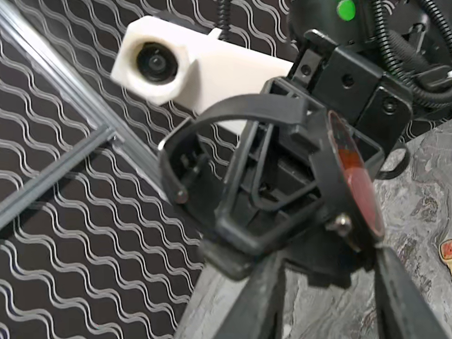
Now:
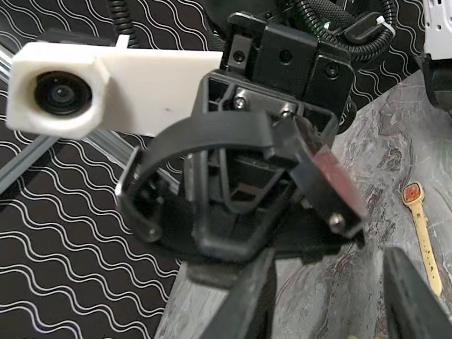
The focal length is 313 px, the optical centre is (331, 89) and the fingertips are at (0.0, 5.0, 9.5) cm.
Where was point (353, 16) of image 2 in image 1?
[427, 64]
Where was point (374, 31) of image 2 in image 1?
[445, 83]
